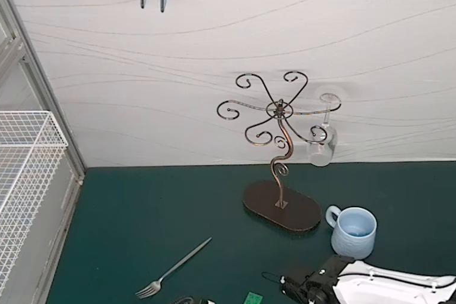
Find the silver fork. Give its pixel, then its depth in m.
(151, 291), 0.975 m
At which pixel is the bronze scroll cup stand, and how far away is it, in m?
(274, 205), 1.131 m
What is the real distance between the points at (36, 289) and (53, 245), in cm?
12.9
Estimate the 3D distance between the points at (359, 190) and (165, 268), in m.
0.55
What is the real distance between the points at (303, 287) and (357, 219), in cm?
37.4
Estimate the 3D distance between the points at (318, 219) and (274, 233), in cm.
11.7
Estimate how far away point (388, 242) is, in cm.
105.8
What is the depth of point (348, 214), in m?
1.02
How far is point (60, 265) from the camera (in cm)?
103.0
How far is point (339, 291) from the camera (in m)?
0.65
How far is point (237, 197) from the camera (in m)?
1.16
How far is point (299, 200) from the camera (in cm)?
115.1
